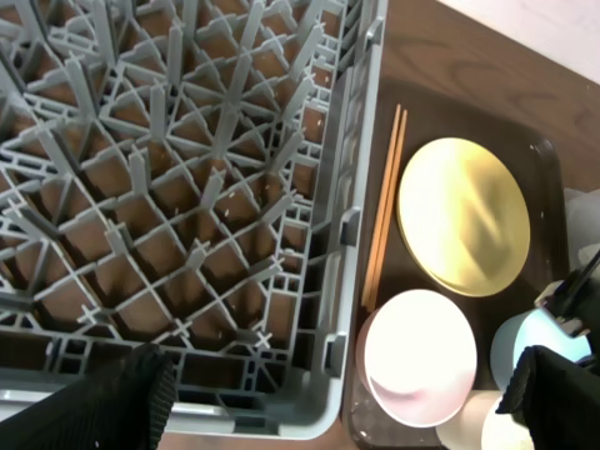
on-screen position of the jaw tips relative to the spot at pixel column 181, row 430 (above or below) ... Above
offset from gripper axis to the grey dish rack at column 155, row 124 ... Left: 14.7 centimetres and up: 0.2 centimetres
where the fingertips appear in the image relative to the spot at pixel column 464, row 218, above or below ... Below
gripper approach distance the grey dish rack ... 25.9 centimetres
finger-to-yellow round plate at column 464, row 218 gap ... 41.6 centimetres
